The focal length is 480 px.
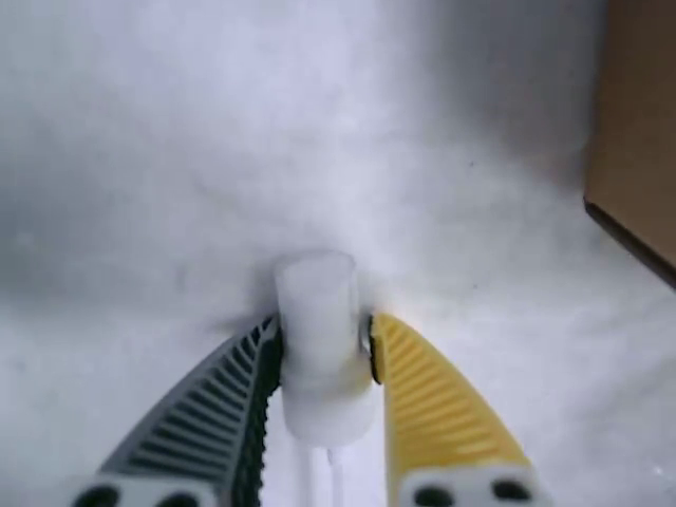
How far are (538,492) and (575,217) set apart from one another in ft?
0.224

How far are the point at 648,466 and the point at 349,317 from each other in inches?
4.76

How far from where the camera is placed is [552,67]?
101 mm

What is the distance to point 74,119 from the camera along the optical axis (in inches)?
3.98

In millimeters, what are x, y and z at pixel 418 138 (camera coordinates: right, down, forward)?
(18, -26, 107)

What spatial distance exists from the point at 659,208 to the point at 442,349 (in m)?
0.065

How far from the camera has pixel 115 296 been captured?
0.394 ft

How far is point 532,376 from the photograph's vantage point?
138mm

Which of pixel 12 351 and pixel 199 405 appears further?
pixel 12 351

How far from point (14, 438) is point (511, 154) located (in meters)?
0.156

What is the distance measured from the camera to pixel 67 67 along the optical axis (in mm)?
97

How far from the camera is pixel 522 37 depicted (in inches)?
3.87

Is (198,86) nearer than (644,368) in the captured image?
Yes

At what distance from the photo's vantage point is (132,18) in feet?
0.307

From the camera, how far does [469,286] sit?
0.124 metres

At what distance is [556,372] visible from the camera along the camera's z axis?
5.41 inches

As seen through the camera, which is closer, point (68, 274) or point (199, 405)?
point (199, 405)

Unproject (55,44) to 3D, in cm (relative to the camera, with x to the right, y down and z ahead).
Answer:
(-5.6, -4.2, 9.5)

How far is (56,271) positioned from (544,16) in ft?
0.405

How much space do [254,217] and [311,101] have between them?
30 millimetres

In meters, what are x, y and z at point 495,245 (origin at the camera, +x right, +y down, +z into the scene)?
(0.039, -0.003, 0.119)
